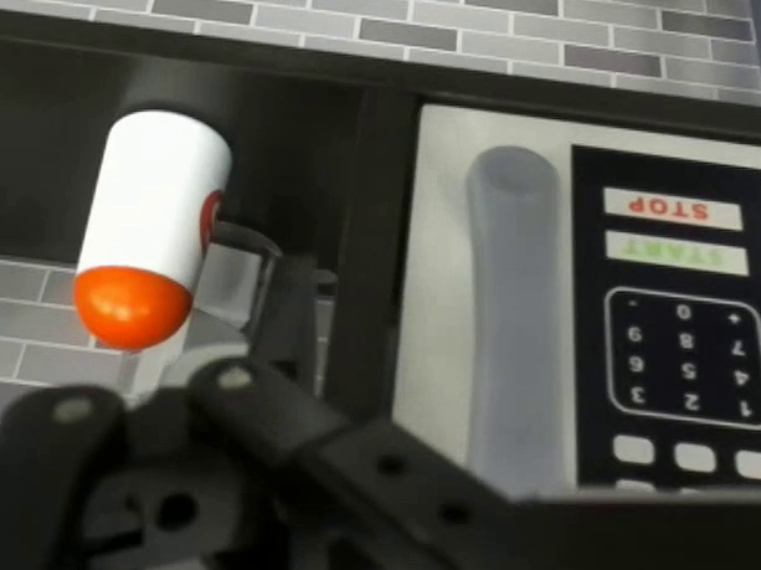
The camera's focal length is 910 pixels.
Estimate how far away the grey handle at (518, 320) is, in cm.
18.0
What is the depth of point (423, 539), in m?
0.082
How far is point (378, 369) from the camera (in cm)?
18.5
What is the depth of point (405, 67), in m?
0.223
